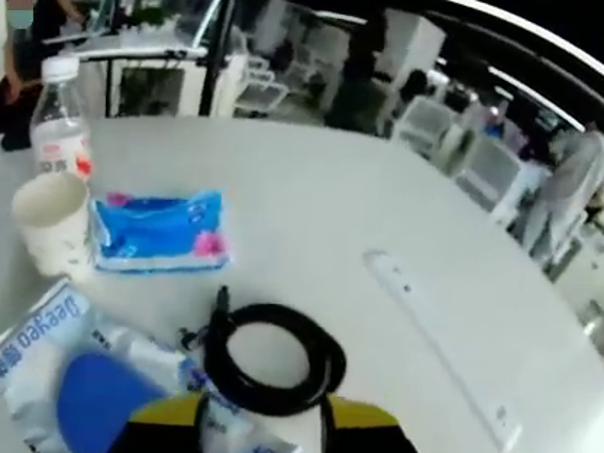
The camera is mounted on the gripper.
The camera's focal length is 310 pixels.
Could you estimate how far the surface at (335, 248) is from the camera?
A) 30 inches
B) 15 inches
B)
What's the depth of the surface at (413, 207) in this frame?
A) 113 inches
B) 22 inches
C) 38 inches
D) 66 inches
B)
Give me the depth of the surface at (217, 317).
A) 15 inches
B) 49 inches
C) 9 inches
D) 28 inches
C)
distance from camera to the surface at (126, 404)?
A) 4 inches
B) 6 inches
B)
